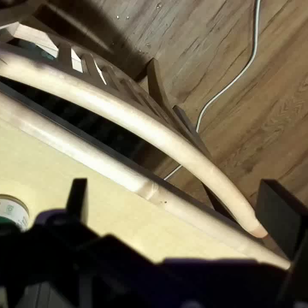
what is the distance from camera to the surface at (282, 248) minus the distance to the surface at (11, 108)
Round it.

Roughly -27 centimeters.

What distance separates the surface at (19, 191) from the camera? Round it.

48 centimeters from the camera.

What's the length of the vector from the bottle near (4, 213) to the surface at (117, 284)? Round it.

About 42 centimeters.

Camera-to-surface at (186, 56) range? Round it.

Roughly 124 centimeters.

